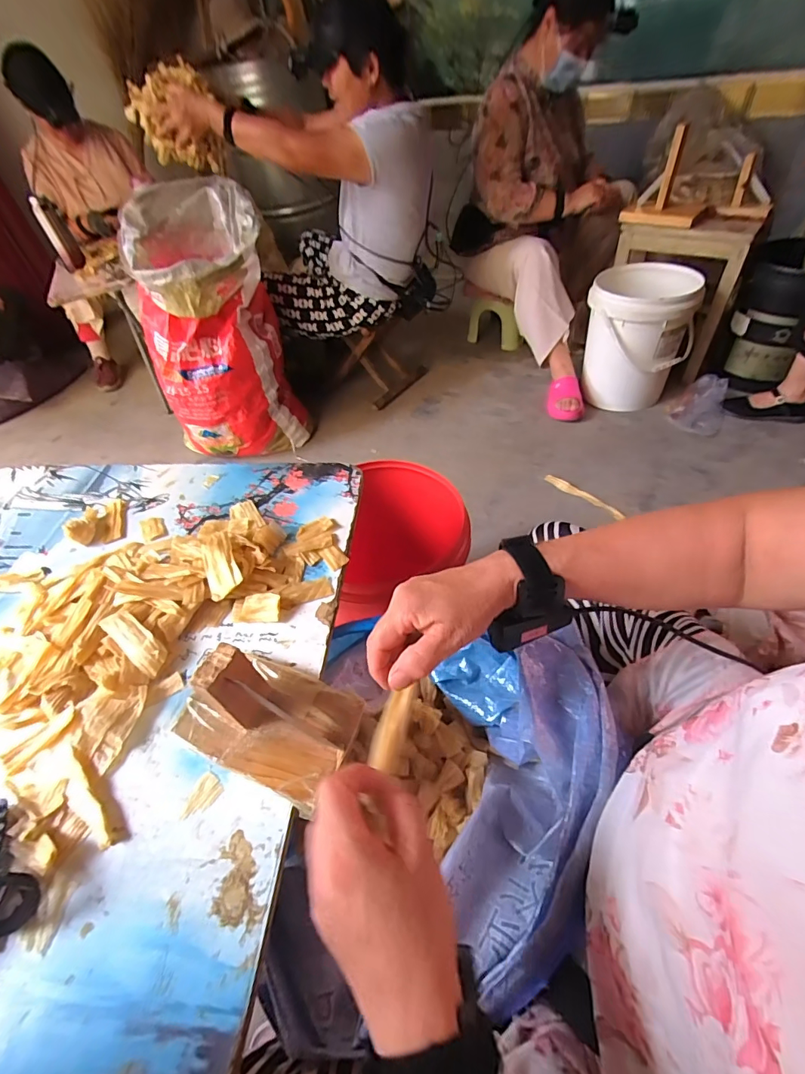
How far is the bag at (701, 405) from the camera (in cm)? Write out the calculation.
Opposite edges: (706, 374), (706, 436)
True span ≈ 18.9 cm
Apparent span = 436 - 374 = 62 px
Focal length ≈ 450 px
Distance = focal length * true span / apparent span = 450 * 18.9 / 62 = 137.2 cm
